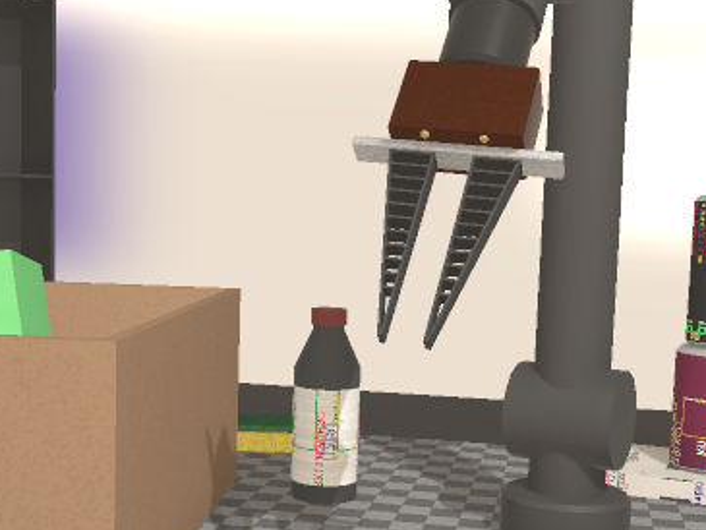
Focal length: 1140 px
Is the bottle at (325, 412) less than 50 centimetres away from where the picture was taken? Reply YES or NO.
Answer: NO
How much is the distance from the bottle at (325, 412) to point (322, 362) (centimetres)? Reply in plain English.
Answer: Roughly 4.1 centimetres.
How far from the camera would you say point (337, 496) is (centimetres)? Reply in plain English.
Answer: Somewhere near 93.2 centimetres.
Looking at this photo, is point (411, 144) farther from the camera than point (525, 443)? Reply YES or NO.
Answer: NO
